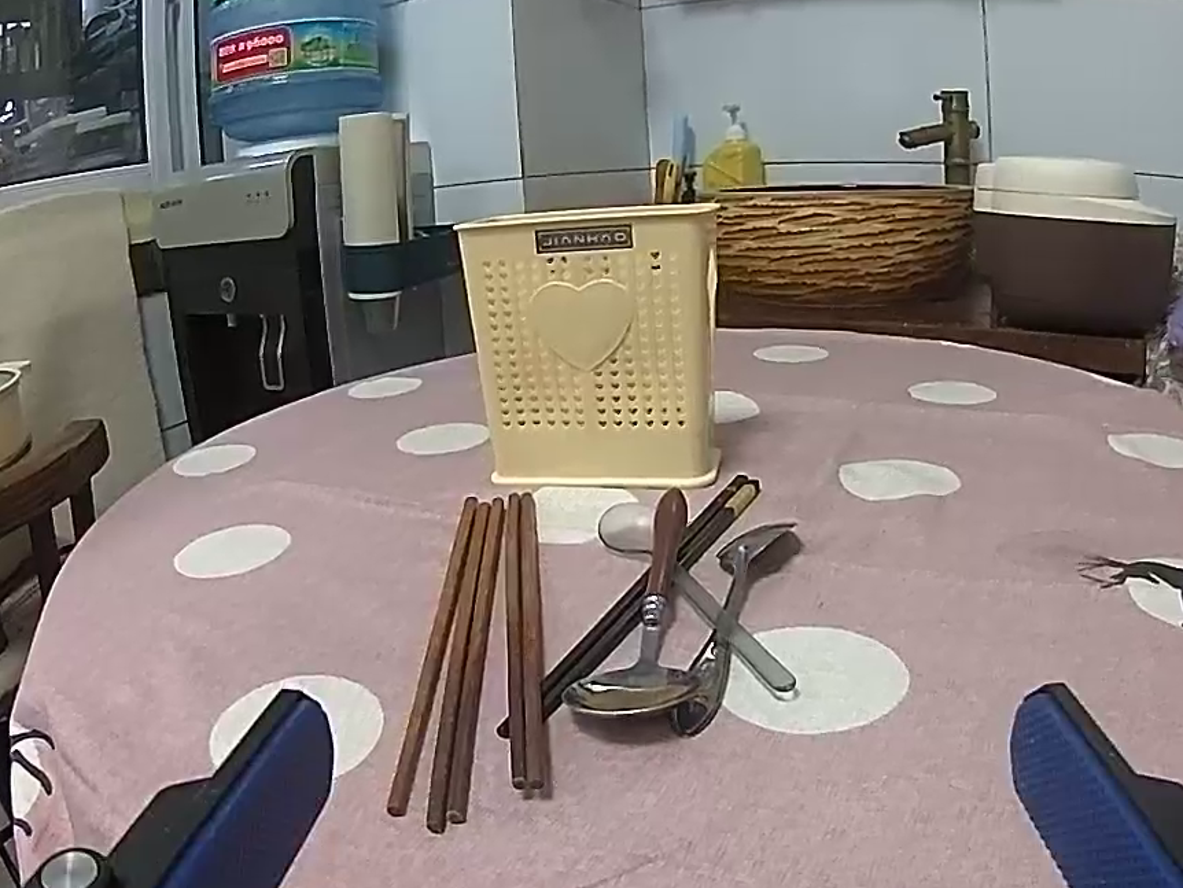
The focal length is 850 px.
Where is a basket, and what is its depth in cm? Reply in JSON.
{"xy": [586, 308], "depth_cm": 44.8}
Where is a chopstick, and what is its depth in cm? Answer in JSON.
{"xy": [442, 623], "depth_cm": 33.3}
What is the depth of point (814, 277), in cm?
97.4
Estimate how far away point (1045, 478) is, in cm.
45.5
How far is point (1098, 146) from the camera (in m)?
1.130
